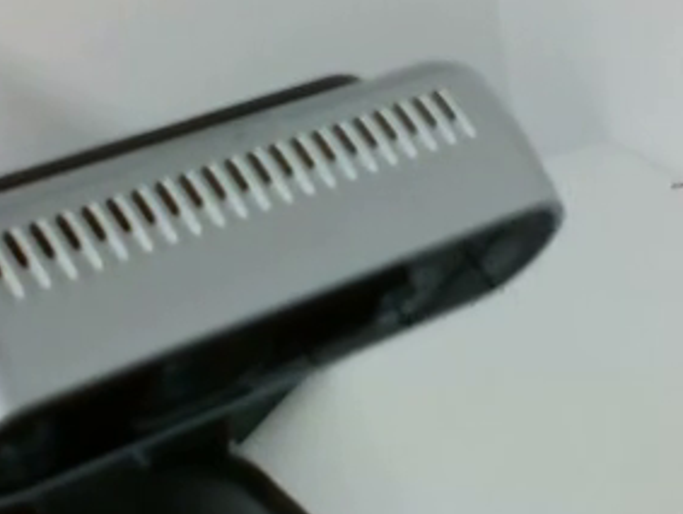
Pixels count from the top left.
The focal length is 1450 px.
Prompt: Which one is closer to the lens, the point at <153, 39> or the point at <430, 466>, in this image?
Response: point at <430, 466>

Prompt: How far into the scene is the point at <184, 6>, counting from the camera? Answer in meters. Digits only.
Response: 1.28

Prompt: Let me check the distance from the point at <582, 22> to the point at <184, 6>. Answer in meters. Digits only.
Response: 0.34

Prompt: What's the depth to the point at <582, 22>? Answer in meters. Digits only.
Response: 1.23

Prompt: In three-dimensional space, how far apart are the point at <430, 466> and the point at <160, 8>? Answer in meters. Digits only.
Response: 0.59

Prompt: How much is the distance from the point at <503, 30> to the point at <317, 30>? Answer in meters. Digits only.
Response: 0.18

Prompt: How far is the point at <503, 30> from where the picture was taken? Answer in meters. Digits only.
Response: 1.37

